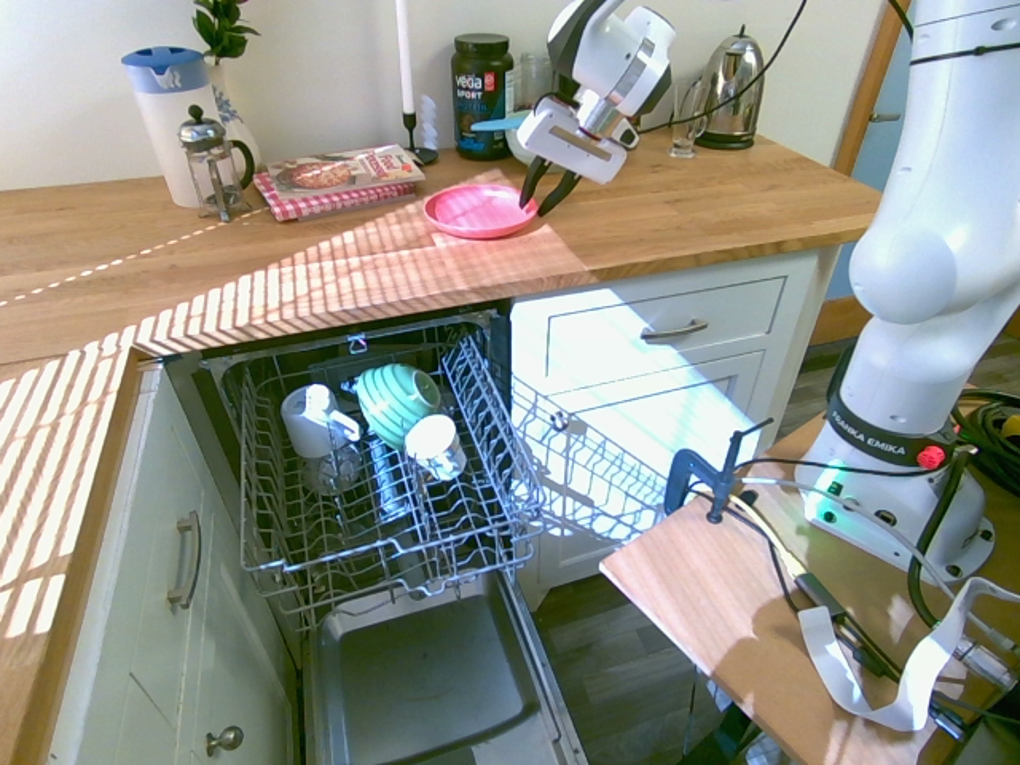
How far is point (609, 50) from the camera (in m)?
0.83
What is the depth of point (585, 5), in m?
0.79
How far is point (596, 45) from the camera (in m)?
0.83
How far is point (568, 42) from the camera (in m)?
0.83
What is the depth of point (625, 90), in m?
0.86
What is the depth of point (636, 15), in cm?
89.7
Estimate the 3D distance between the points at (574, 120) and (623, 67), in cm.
14.7
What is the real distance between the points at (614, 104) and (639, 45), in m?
0.08
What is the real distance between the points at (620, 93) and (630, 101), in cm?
1.8
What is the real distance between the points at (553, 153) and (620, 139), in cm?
11.2
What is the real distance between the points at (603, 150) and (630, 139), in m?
0.05
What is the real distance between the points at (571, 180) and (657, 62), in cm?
25.8
